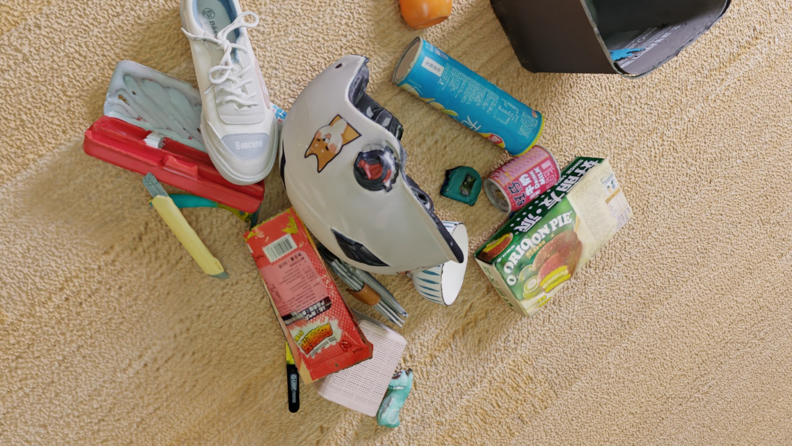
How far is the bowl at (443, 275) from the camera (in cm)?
78.7
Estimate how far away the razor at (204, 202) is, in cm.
70.7
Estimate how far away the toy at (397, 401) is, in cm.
82.4
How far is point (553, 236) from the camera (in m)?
0.811
